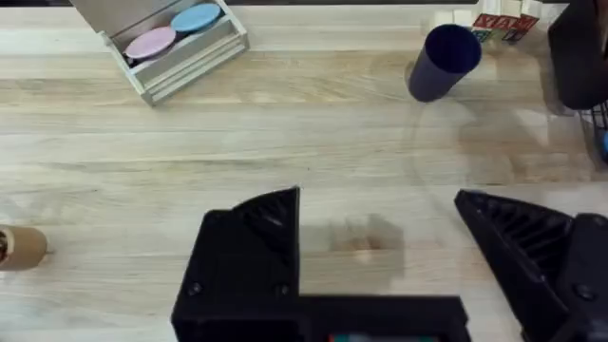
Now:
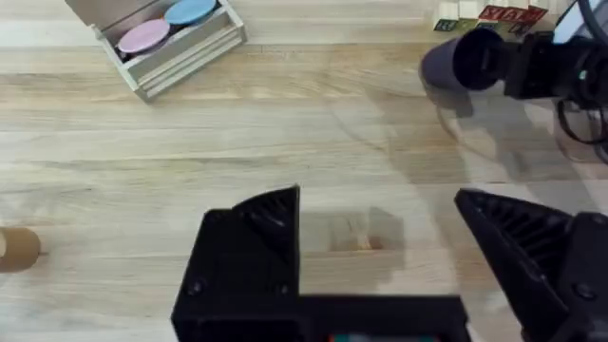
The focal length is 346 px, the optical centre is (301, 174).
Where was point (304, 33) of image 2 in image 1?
[305, 41]
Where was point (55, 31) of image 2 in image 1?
[65, 39]
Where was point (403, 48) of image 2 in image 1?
[400, 55]
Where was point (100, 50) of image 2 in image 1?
[108, 56]
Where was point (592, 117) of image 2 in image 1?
[584, 120]
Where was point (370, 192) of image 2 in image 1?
[368, 193]
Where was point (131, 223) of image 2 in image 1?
[136, 223]
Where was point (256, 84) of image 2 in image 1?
[258, 89]
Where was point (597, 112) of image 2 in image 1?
[589, 116]
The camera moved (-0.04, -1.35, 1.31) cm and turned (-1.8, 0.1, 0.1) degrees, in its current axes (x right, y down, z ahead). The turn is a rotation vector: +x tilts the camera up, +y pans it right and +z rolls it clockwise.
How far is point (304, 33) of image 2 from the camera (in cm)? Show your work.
Same point in image 1: (305, 41)
Lens distortion: small
Corrected for the turn = (305, 41) rotated by (1.8, -0.1, -0.1) degrees = (304, 28)
Shift in y = 28 - 33 = -5 px, too small to triangulate
Depth ≈ 55.5 cm
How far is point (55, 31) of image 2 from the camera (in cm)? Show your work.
Same point in image 1: (65, 39)
Lens distortion: small
Corrected for the turn = (65, 39) rotated by (1.8, -0.1, -0.1) degrees = (61, 27)
Shift in x = 61 - 55 = 6 px, too small to triangulate
Depth ≈ 55.1 cm
